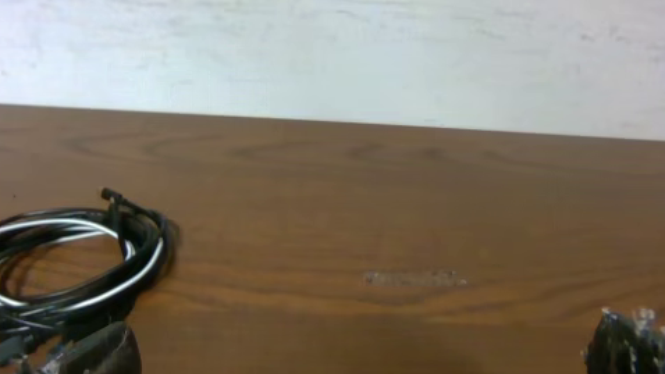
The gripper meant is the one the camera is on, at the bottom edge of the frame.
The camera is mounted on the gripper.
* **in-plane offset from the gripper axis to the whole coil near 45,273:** Left 238 millimeters, then down 122 millimeters
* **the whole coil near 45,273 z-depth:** 344 millimeters
